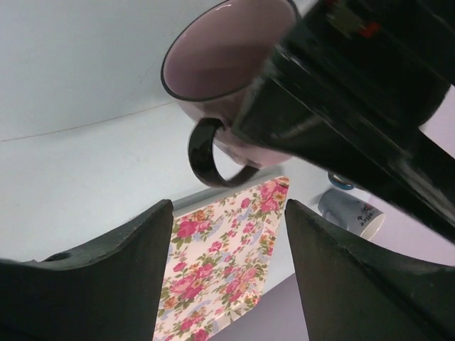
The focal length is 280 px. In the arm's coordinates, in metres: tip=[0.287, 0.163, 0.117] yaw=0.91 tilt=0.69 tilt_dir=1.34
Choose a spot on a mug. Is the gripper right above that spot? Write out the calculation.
Mug: pixel (212, 63)
Where the gripper would land: (211, 188)
Offset right in the image ~ 0.043 m
Offset up in the image ~ 0.050 m
Image right, in the arm's axes = (cos(yaw), sin(yaw)) = (cos(0.91), sin(0.91)) = (0.614, 0.790)
Image up, in the arm's axes = (-sin(yaw), cos(yaw)) = (-0.790, 0.614)
Move = offset right * image right + offset up * image up = 0.043 * (0.614, 0.790) + 0.050 * (-0.790, 0.614) = (-0.013, 0.065) m
Goal = tip + move = (0.287, 0.163) + (-0.013, 0.065) = (0.274, 0.228) m
Length of the move = sqrt((-0.013)**2 + 0.065**2) = 0.066 m
Lined up (within 0.02 m)? 0.066 >= 0.02, so no
